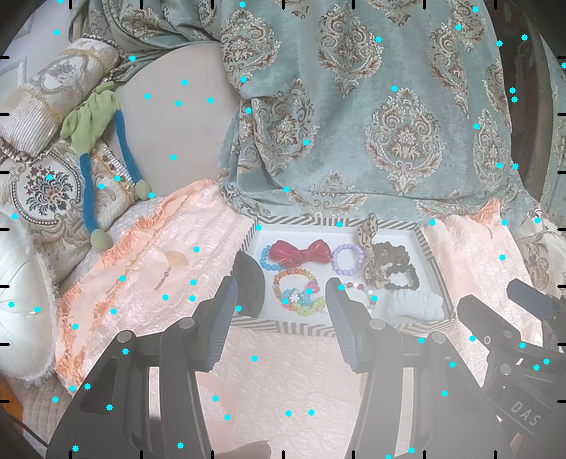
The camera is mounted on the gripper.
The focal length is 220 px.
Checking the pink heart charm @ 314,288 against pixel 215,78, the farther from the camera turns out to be pixel 215,78.
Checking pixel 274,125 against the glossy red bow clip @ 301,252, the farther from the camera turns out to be pixel 274,125.
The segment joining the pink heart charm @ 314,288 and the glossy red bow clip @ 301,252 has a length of 0.068 meters.
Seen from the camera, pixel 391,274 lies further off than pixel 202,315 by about 0.236 meters.
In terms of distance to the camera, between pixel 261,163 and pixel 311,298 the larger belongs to pixel 261,163.
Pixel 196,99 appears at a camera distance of 0.510 meters.
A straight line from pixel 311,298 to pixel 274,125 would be 0.401 meters long.
